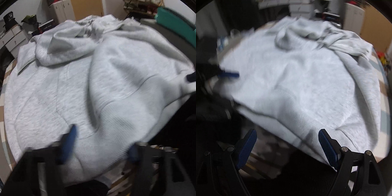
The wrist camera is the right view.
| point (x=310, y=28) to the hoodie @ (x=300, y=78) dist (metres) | 0.20 |
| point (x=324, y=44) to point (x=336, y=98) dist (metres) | 0.20 |
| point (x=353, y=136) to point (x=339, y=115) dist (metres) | 0.06 |
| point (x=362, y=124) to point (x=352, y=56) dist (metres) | 0.24 |
